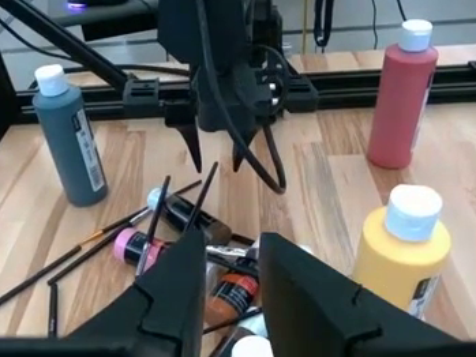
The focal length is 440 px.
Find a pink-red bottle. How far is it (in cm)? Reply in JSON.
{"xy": [411, 55], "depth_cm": 44.0}
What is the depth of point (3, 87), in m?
0.64
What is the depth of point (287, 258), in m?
0.09
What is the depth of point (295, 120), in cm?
61.2
